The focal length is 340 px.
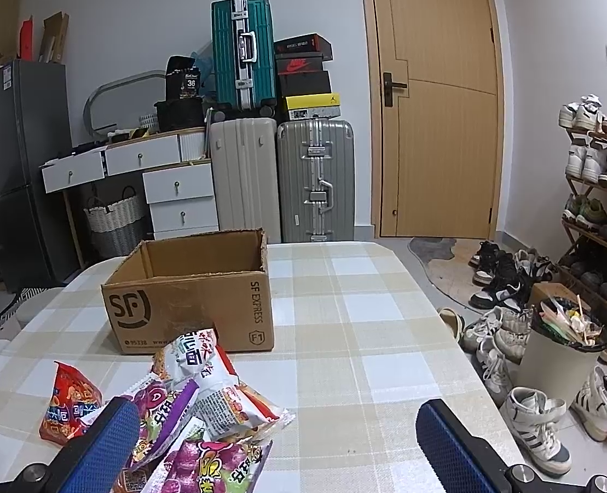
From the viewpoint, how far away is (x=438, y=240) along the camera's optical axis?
219.5cm

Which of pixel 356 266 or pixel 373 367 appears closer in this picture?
pixel 373 367

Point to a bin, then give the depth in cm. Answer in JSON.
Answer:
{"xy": [558, 351], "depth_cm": 64.7}

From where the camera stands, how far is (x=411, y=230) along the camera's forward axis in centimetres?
224.2

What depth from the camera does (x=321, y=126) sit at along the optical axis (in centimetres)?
147.4

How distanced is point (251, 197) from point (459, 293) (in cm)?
108.4

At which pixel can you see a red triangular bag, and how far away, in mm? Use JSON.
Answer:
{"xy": [68, 403], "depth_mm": 235}

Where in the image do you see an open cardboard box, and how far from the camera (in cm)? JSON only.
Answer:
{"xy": [197, 296], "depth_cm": 35.0}

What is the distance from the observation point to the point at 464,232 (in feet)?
7.481

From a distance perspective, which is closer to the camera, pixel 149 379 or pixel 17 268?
pixel 149 379

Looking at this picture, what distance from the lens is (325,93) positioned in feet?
5.146

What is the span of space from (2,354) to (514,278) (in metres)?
1.893

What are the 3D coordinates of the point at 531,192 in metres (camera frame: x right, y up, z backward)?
(1.535, 0.439, -1.887)

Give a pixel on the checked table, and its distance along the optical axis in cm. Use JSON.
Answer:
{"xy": [350, 367], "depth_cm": 35.5}

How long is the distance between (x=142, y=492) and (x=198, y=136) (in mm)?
1539

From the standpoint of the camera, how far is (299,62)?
152.3 cm

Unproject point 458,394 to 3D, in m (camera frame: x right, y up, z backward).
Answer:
(0.169, -0.149, -0.305)

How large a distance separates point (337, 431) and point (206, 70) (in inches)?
66.46

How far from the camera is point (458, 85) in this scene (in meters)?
1.905

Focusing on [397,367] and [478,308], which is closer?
[397,367]

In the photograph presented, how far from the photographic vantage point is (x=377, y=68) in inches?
72.65
